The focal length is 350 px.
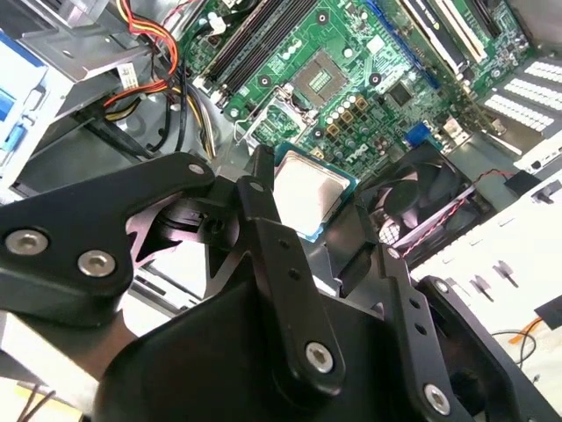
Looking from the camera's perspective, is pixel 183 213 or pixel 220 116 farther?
pixel 220 116

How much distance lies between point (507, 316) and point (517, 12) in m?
0.434

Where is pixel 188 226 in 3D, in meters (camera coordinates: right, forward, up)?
(-0.028, 0.107, -0.005)

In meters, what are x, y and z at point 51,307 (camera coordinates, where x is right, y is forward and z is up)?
(-0.040, 0.061, -0.017)

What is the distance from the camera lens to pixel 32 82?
187mm

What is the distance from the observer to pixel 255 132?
35.8 cm

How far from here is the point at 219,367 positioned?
6.2cm

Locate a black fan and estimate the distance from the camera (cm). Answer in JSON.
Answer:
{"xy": [421, 201], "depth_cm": 27.1}

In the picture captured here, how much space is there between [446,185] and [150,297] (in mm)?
239

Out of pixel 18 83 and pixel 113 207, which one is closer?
pixel 113 207

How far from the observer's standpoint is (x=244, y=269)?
0.090 m

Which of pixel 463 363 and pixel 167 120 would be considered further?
pixel 167 120

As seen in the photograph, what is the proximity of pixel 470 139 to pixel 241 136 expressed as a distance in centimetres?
22.1

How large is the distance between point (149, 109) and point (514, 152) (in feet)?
1.089

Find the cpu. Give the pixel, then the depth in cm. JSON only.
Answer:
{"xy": [307, 195], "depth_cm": 14.9}

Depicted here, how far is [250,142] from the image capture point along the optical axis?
0.344m

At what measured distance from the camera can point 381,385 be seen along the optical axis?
73mm

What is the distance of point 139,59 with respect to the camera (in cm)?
32.3

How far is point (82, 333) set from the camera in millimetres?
63
